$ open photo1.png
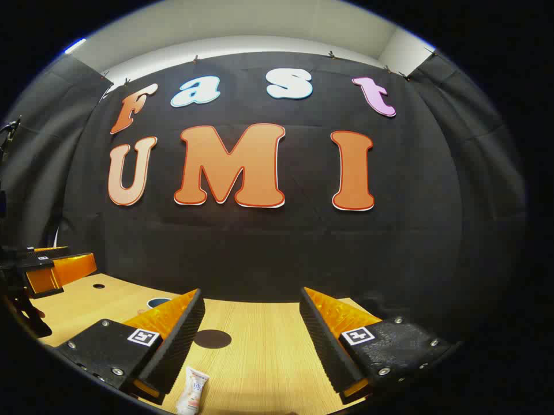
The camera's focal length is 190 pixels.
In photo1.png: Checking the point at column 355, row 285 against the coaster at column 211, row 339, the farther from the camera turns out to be the point at column 355, row 285.
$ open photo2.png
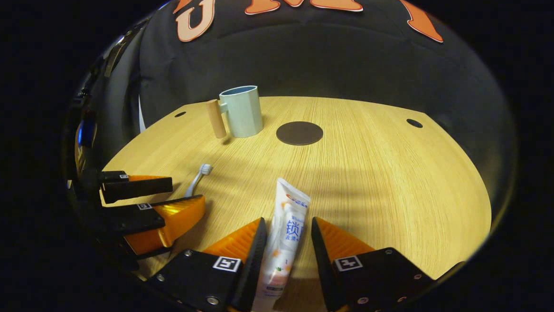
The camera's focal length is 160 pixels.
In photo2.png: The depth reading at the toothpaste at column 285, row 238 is 11.3 centimetres.
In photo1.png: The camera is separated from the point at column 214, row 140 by 53.3 centimetres.
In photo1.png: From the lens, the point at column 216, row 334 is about 32.7 centimetres away.
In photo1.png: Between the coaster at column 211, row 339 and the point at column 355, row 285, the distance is 48.8 centimetres.
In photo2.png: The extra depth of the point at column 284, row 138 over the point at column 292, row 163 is 5.5 centimetres.
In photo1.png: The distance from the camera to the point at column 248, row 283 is 53.8 centimetres.
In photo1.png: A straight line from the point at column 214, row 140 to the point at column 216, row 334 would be 63.2 centimetres long.
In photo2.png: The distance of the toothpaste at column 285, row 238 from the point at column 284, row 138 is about 20.1 centimetres.
